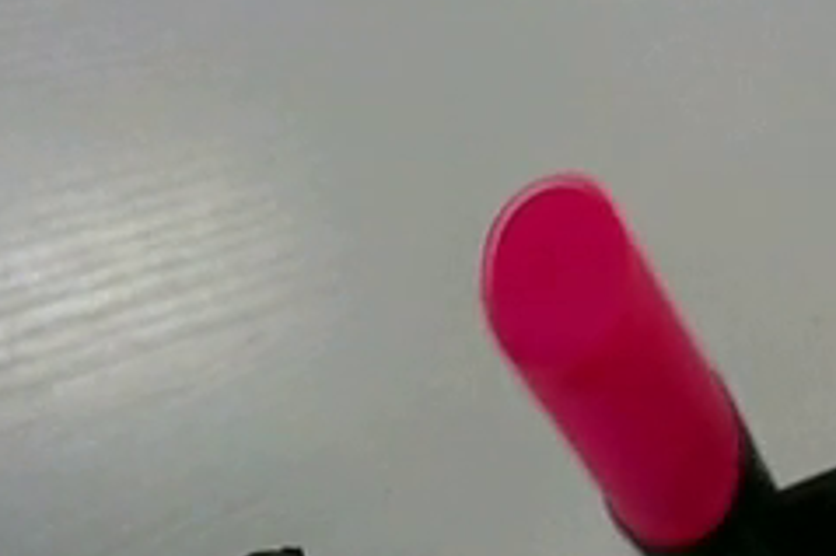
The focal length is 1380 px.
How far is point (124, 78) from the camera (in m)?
0.310
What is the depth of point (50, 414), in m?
0.291
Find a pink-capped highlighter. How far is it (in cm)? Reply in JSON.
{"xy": [585, 323], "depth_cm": 13.3}
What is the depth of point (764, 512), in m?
0.163
